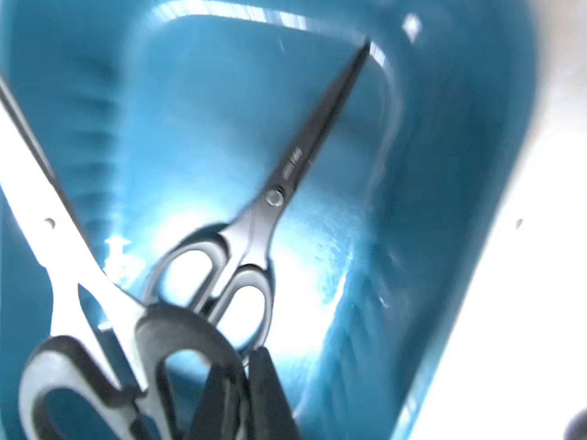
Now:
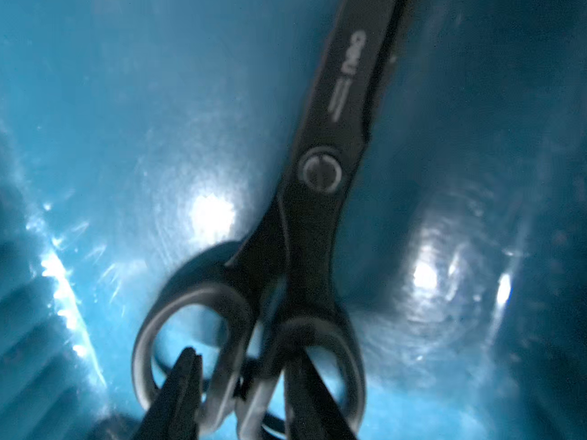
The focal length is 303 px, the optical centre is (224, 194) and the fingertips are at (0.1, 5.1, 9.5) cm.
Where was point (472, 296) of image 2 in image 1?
[329, 277]
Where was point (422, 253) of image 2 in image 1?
[310, 250]
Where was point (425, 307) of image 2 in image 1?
[307, 279]
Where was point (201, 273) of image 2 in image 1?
[204, 235]
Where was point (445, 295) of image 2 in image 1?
[318, 275]
